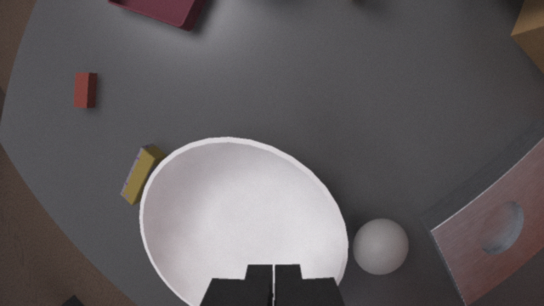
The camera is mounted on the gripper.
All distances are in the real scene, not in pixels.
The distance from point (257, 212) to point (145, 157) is 10 cm.
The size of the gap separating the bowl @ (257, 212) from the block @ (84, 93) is 11 cm.
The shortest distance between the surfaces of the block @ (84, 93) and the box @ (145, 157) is 8 cm.
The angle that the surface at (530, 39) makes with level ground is 90 degrees.
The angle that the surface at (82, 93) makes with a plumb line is 90 degrees.
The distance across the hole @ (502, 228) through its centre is 4 cm.
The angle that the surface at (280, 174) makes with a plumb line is 50 degrees.
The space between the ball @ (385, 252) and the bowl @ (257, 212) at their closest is 1 cm.
